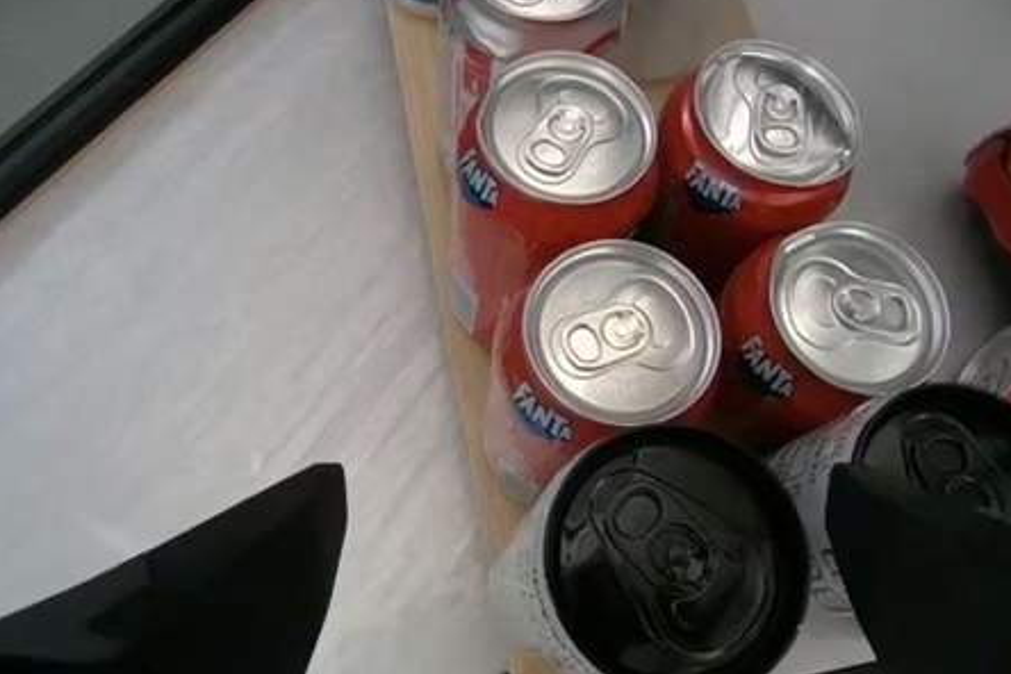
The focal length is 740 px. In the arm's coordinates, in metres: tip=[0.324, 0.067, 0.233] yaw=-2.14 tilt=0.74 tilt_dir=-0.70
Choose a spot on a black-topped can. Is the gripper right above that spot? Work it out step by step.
Black-topped can: at (663, 568)
Where the gripper would land: (538, 535)
Gap right in the picture ≈ 0.025 m
Gap up in the picture ≈ -0.005 m
Picture right, in the arm's axes = (cos(yaw), sin(yaw)) = (cos(-2.14), sin(-2.14)) = (-0.539, -0.842)
Picture up, in the arm's axes = (-sin(yaw), cos(yaw)) = (0.842, -0.539)
Move = gap right × picture right + gap up × picture up = 0.025 × (-0.539, -0.842) + (-0.005) × (0.842, -0.539) = (-0.018, -0.018) m
New position = tip + move = (0.324, 0.067) + (-0.018, -0.018) = (0.306, 0.049) m
Length of the move = √((-0.018)² + (-0.018)²) = 0.025 m
Lined up (within 0.02 m)? 0.025 ≥ 0.02, so no
